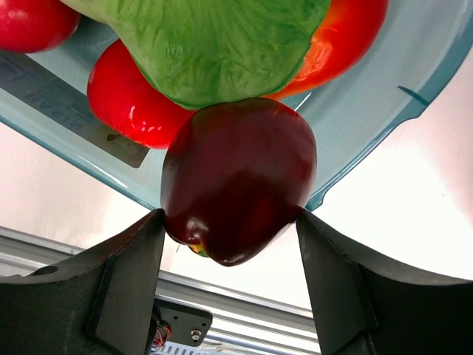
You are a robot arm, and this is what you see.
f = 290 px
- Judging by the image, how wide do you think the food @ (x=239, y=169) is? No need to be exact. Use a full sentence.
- The food @ (x=239, y=169) has a width of 7 cm.
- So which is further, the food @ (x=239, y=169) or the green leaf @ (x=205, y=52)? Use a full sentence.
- Of the food @ (x=239, y=169) and the green leaf @ (x=205, y=52), the camera is farther from the green leaf.
